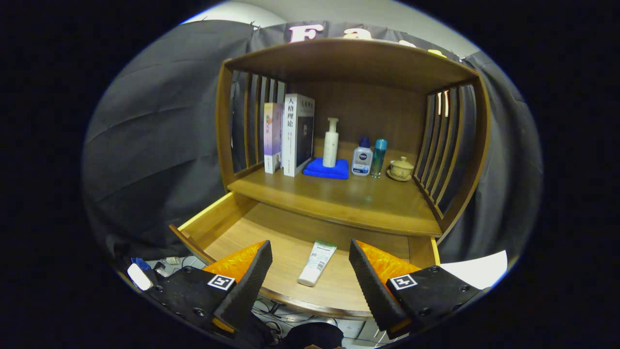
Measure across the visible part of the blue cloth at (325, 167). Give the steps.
Real size ~ 13.0 cm
Edges: (306, 166), (348, 169)
Size in pixels = sqrt((348 - 306)**2 + (169 - 166)**2) = 42 px
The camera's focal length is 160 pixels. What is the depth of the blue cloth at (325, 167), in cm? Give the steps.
Depth = focal length * real size / size in pixels = 160 * 13.0 / 42 = 49.5 cm
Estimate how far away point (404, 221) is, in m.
0.276
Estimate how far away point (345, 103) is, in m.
0.502
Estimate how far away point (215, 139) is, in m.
0.793
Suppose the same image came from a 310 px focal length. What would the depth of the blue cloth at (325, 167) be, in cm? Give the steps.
Depth = focal length * real size / size in pixels = 310 * 13.0 / 42 = 96.0 cm
